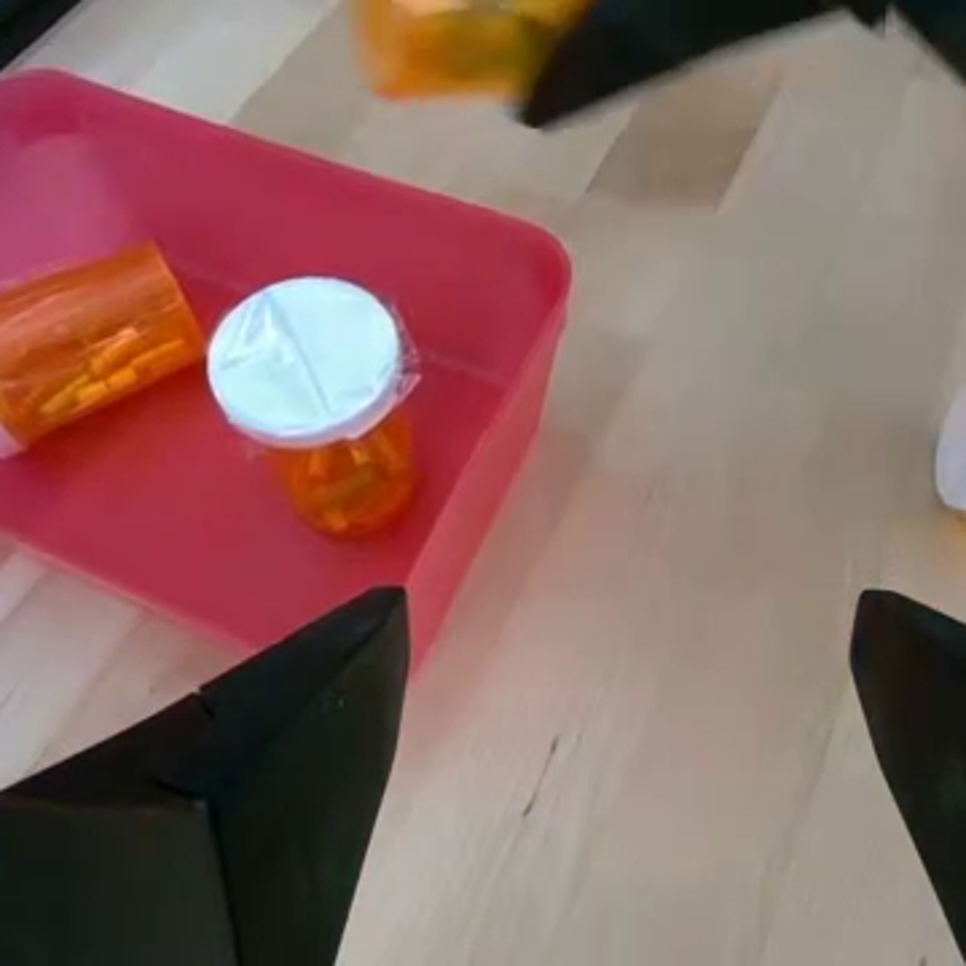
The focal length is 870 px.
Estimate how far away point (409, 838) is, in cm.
22.1
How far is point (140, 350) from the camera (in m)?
0.256
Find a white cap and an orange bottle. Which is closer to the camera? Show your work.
White cap: pixel (307, 350), depth ≈ 20.4 cm
Orange bottle: pixel (73, 339), depth ≈ 24.5 cm
Depths: 20.4 < 24.5
Closer to the camera: white cap
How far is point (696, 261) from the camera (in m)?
0.309
